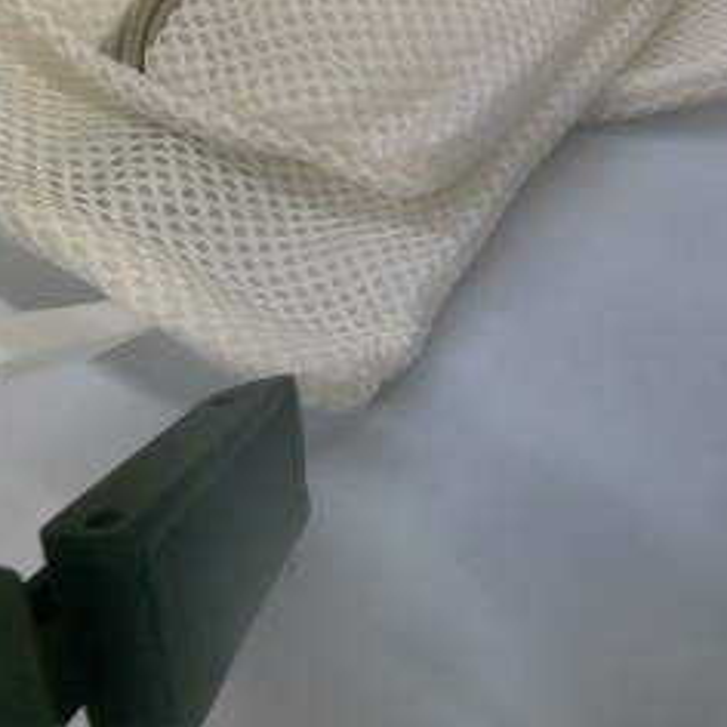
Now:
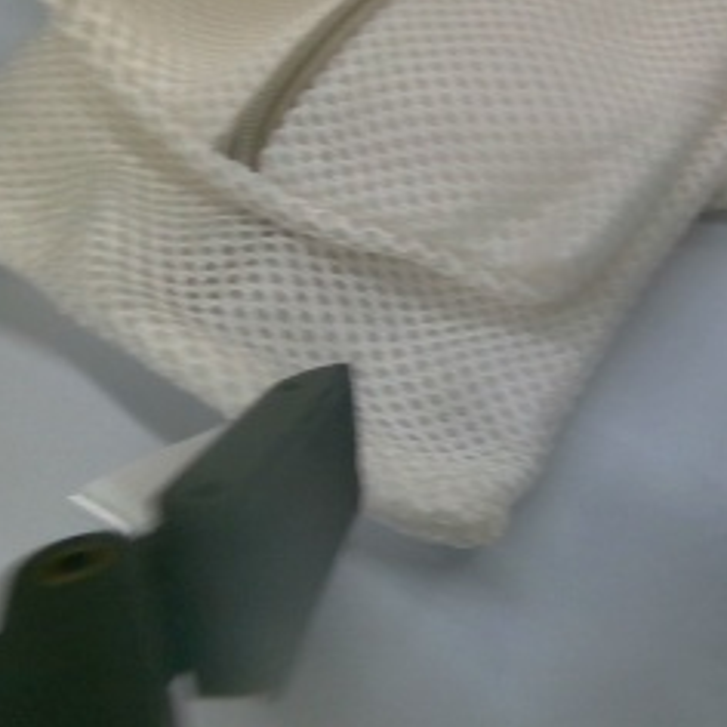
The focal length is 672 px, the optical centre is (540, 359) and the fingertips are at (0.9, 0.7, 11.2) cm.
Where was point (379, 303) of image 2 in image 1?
[266, 201]
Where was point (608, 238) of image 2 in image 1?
[479, 131]
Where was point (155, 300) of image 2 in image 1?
[37, 188]
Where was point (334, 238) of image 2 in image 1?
[219, 136]
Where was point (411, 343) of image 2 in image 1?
[297, 237]
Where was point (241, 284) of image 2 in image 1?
[128, 180]
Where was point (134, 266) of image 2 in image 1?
[17, 159]
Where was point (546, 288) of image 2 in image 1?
[422, 177]
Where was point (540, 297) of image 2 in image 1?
[416, 186]
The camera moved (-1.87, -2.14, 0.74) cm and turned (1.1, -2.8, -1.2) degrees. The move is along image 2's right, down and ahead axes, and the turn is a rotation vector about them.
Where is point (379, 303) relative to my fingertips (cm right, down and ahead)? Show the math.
Match in image 1: (266, 201)
Lens distortion: small
With the camera's turn undone = (266, 201) rotated by (-1.1, 2.8, 1.2) degrees = (308, 212)
Parallax in y = 212 − 303 = -91 px
Pixels from centre = 212 − 359 = -147 px
Depth = (focal length × move down − pixels from centre × move ahead) ÷ parallax = (672 × (-2.14) − (-147) × 0.74) ÷ (-91) = (-1438.08 − (-108.78)) ÷ (-91) = -1329.3 ÷ (-91) = 14.6 cm
Right of the camera = (x − centre x) × depth ÷ focal length = (379 − 540) × 14.6 ÷ 672 = -3.5 cm
Down from the camera = (y − centre y) × depth ÷ focal length = (303 − 359) × 14.6 ÷ 672 = -1.2 cm
From the fingertips = (right, down, depth) − fingertips = (-3.5, -1.2, 14.6) − (0.9, 0.7, 11.2) = (-4.4, -1.9, 3.4) cm
Would the fingertips close on that exact spot? no
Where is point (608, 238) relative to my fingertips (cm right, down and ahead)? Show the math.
Match in image 1: (479, 131)
Lens distortion: small
With the camera's turn undone = (479, 131) rotated by (-1.1, 2.8, 1.2) degrees = (517, 145)
Parallax in y = 145 − 238 = -93 px
Pixels from centre = 145 − 359 = -214 px
Depth = (focal length × move down − pixels from centre × move ahead) ÷ parallax = (672 × (-2.14) − (-214) × 0.74) ÷ (-93) = (-1438.08 − (-158.36)) ÷ (-93) = -1279.72 ÷ (-93) = 13.8 cm
Right of the camera = (x − centre x) × depth ÷ focal length = (608 − 540) × 13.8 ÷ 672 = 1.4 cm
Down from the camera = (y − centre y) × depth ÷ focal length = (238 − 359) × 13.8 ÷ 672 = -2.5 cm
From the fingertips = (right, down, depth) − fingertips = (1.4, -2.5, 13.8) − (0.9, 0.7, 11.2) = (0.5, -3.2, 2.6) cm
Would the fingertips close on that exact spot? no
